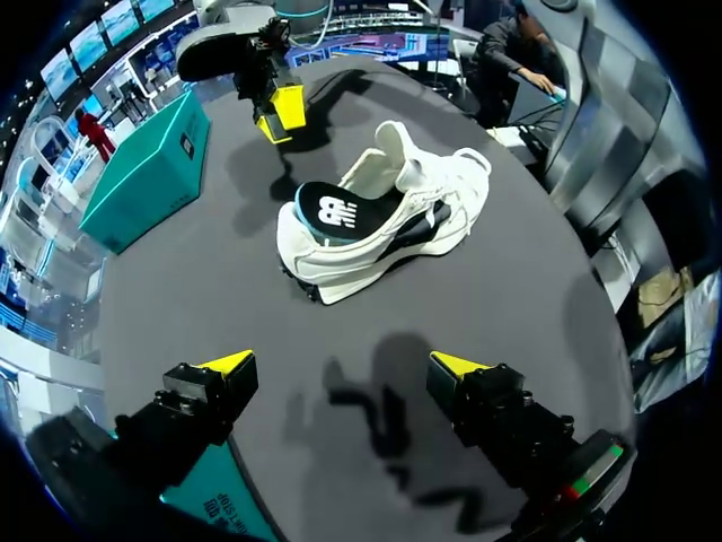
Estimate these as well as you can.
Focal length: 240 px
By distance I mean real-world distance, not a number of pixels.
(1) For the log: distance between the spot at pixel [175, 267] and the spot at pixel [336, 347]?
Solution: 308mm
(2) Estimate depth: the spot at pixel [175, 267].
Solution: 326mm
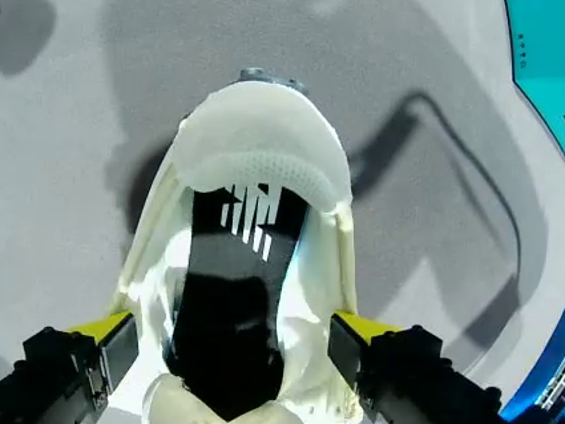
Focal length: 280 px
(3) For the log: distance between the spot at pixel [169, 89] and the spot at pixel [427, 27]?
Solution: 222mm
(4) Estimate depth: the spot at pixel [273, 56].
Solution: 168mm
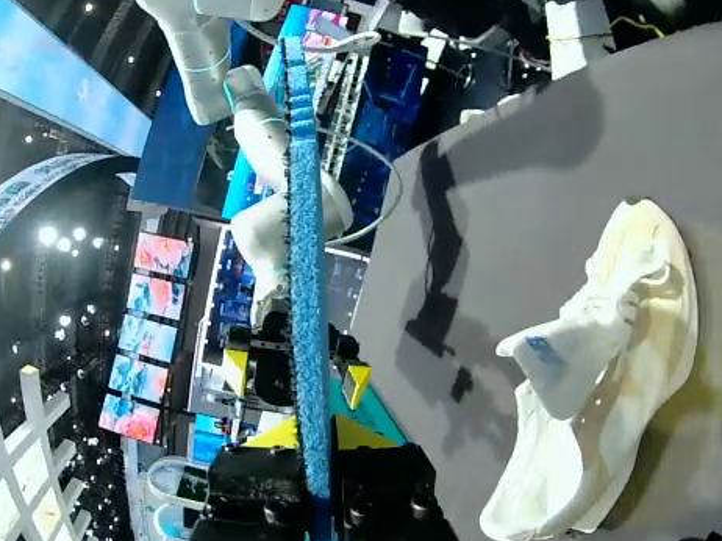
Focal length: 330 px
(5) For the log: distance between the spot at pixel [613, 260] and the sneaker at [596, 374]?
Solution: 93mm
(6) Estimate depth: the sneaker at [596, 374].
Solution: 155mm
